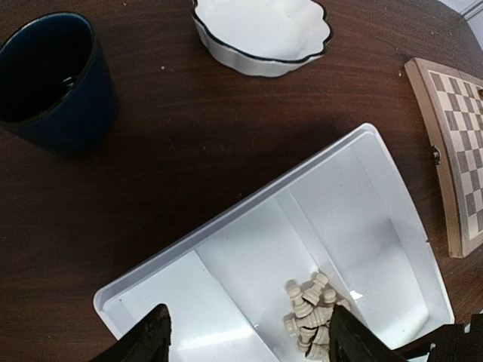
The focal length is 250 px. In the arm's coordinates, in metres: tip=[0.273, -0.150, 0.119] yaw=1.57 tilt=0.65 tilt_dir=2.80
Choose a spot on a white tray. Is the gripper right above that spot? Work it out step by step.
White tray: pixel (339, 216)
Going straight down, the gripper lands at: (218, 277)
Offset right in the image ≈ 0.114 m
Offset up in the image ≈ 0.052 m
Image right, in the arm's axes = (cos(yaw), sin(yaw)) = (cos(1.57), sin(1.57)) = (0.001, 1.000)
Image up, in the arm's axes = (-sin(yaw), cos(yaw)) = (-1.000, 0.001)
Move = offset right × image right + offset up × image up = 0.114 × (0.001, 1.000) + 0.052 × (-1.000, 0.001) = (-0.052, 0.114) m
Goal = tip + move = (0.273, -0.150) + (-0.052, 0.114) = (0.221, -0.036) m
Length of the move = √((-0.052)² + 0.114²) = 0.125 m
Lined up (within 0.02 m)? 0.125 ≥ 0.02, so no
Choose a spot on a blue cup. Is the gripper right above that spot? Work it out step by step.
Blue cup: pixel (74, 75)
Going straight down, the gripper lands at: (218, 277)
Offset right in the image ≈ -0.141 m
Offset up in the image ≈ 0.166 m
Image right, in the arm's axes = (cos(yaw), sin(yaw)) = (cos(1.57), sin(1.57)) = (0.001, 1.000)
Image up, in the arm's axes = (-sin(yaw), cos(yaw)) = (-1.000, 0.001)
Move = offset right × image right + offset up × image up = -0.141 × (0.001, 1.000) + 0.166 × (-1.000, 0.001) = (-0.166, -0.141) m
Goal = tip + move = (0.273, -0.150) + (-0.166, -0.141) = (0.107, -0.291) m
Length of the move = √((-0.166)² + (-0.141)²) = 0.218 m
Lined up (within 0.02 m)? 0.218 ≥ 0.02, so no
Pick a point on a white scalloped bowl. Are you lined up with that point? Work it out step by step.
White scalloped bowl: pixel (266, 38)
Going straight down, the gripper lands at: (218, 277)
Offset right in the image ≈ 0.040 m
Offset up in the image ≈ 0.234 m
Image right, in the arm's axes = (cos(yaw), sin(yaw)) = (cos(1.57), sin(1.57)) = (0.001, 1.000)
Image up, in the arm's axes = (-sin(yaw), cos(yaw)) = (-1.000, 0.001)
Move = offset right × image right + offset up × image up = 0.040 × (0.001, 1.000) + 0.234 × (-1.000, 0.001) = (-0.234, 0.040) m
Goal = tip + move = (0.273, -0.150) + (-0.234, 0.040) = (0.039, -0.110) m
Length of the move = √((-0.234)² + 0.040²) = 0.237 m
Lined up (within 0.02 m)? 0.237 ≥ 0.02, so no
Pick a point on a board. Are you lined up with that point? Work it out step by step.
Board: pixel (448, 93)
Going straight down, the gripper lands at: (218, 277)
Offset right in the image ≈ 0.330 m
Offset up in the image ≈ 0.231 m
Image right, in the arm's axes = (cos(yaw), sin(yaw)) = (cos(1.57), sin(1.57)) = (0.001, 1.000)
Image up, in the arm's axes = (-sin(yaw), cos(yaw)) = (-1.000, 0.001)
Move = offset right × image right + offset up × image up = 0.330 × (0.001, 1.000) + 0.231 × (-1.000, 0.001) = (-0.231, 0.330) m
Goal = tip + move = (0.273, -0.150) + (-0.231, 0.330) = (0.042, 0.180) m
Length of the move = √((-0.231)² + 0.330²) = 0.403 m
Lined up (within 0.02 m)? 0.403 ≥ 0.02, so no
